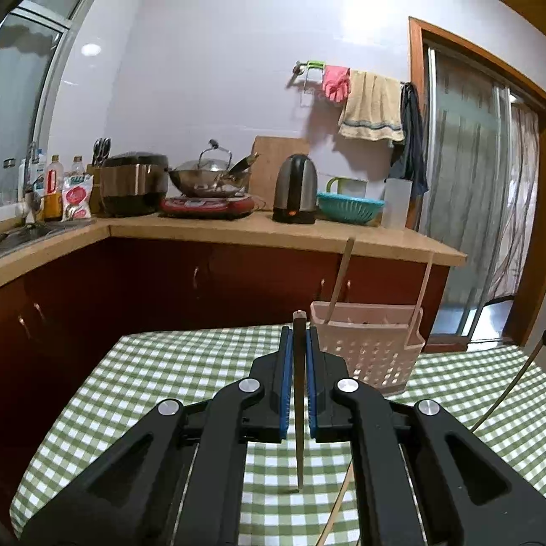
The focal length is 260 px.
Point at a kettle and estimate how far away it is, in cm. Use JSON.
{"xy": [296, 181], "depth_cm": 77.9}
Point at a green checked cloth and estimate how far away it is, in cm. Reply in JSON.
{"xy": [160, 368], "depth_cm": 39.3}
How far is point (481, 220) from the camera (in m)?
1.48
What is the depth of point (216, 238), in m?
0.67
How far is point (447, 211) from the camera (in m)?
1.49
